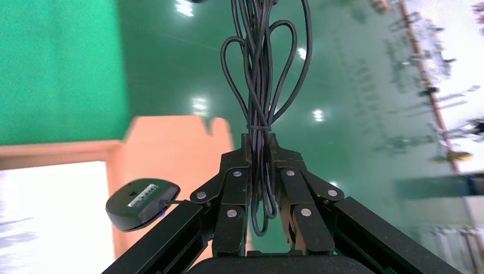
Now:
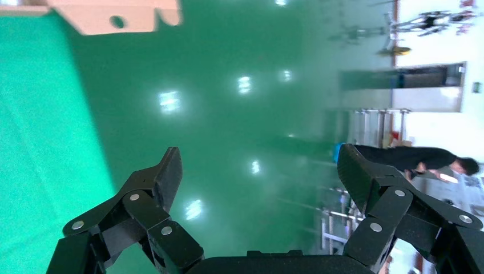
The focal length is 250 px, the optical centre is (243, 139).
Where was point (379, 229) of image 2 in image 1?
on the gripper
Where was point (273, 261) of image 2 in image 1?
on the gripper
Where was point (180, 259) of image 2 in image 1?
on the gripper
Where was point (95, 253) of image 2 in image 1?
on the gripper
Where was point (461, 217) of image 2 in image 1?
on the gripper
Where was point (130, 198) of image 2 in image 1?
on the gripper
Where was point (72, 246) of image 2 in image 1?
on the gripper
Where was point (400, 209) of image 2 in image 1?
on the gripper
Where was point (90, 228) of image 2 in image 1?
on the gripper
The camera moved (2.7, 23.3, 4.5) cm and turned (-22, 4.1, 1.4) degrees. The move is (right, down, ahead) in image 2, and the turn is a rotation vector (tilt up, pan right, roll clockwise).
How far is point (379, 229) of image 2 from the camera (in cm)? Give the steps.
Same point in image 1: it moves with the camera, so can't triangulate
Depth by eye ≈ 8.0 cm
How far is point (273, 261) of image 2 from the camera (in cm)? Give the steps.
Same point in image 1: it moves with the camera, so can't triangulate
Depth by eye ≈ 6.8 cm
